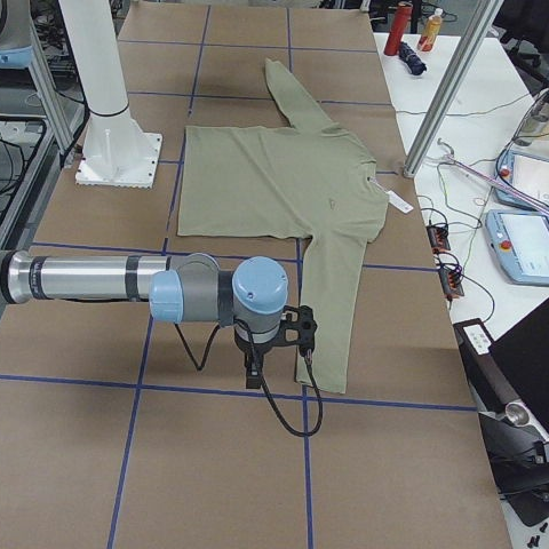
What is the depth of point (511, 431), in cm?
101.9
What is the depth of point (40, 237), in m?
1.276
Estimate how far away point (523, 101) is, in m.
1.864
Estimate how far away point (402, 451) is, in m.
0.936
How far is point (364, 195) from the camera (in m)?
1.386
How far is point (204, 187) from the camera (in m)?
1.401
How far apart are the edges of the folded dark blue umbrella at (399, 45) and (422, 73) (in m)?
0.220
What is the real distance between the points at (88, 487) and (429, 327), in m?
0.913
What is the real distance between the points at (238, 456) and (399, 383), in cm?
42.9
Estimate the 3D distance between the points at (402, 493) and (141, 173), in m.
1.157
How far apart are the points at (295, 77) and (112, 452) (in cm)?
158.9
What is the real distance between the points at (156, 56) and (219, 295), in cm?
164.7
